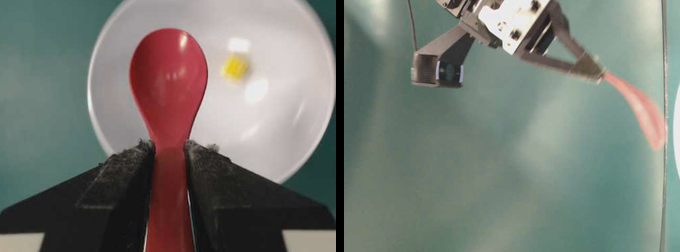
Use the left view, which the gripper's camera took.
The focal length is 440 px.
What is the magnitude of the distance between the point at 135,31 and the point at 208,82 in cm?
6.6

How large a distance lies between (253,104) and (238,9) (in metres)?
0.068

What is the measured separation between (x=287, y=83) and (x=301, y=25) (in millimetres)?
44

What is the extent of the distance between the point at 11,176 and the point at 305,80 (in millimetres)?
240

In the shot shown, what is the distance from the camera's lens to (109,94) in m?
0.297

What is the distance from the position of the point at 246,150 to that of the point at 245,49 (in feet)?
0.241

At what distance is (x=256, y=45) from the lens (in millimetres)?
313

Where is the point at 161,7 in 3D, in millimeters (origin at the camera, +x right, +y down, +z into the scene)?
(-5, -81, 301)

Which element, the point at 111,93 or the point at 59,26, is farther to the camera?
the point at 59,26

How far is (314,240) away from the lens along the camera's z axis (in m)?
0.077

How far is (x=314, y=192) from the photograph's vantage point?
31.2 cm

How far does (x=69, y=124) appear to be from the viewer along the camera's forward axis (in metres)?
0.353

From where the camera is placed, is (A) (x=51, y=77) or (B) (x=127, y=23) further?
(A) (x=51, y=77)

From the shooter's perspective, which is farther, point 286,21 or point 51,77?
point 51,77

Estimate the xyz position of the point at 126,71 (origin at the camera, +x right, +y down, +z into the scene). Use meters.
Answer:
(-0.029, -0.039, 0.311)

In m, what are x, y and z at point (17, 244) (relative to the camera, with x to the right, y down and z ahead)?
(-0.026, 0.021, 0.076)

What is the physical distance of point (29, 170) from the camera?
13.97 inches

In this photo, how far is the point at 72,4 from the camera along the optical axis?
36.8 cm

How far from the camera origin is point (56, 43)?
1.199 feet

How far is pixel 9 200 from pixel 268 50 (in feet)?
0.771

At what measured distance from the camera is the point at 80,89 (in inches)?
13.98
